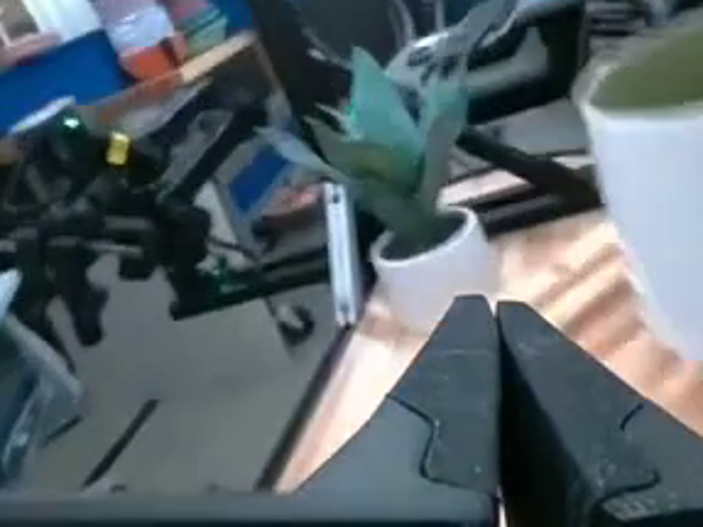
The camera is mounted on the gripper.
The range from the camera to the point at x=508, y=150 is 31.3 inches.
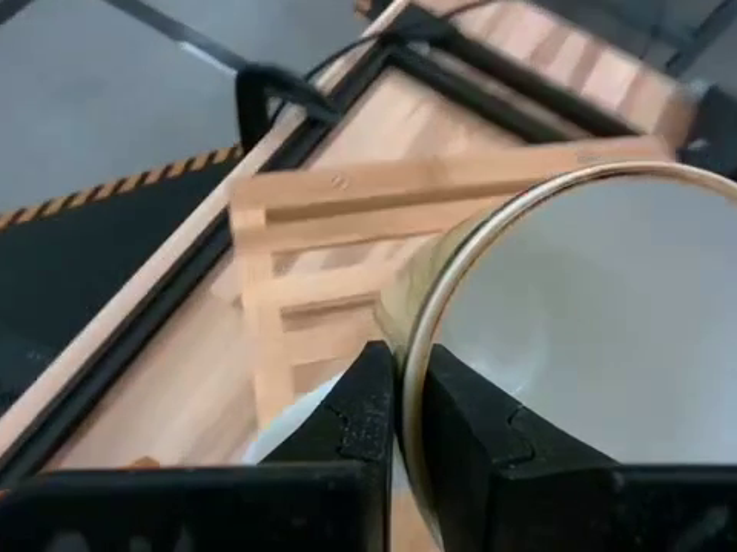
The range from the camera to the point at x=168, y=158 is 54.3 inches.
